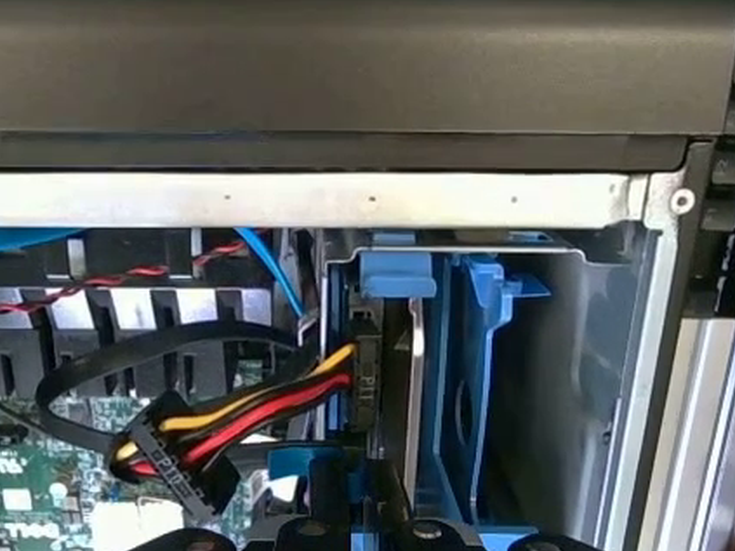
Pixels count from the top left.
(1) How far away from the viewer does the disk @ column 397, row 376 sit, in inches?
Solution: Close to 6.7 in.
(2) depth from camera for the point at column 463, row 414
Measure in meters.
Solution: 0.214 m.
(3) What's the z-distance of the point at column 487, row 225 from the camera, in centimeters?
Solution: The camera is 14.0 cm from the point at column 487, row 225.
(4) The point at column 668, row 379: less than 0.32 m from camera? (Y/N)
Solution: Y.
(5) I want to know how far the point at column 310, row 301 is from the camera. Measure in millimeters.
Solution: The depth is 208 mm.
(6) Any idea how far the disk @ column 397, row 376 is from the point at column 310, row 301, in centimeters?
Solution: Just about 4.8 cm.
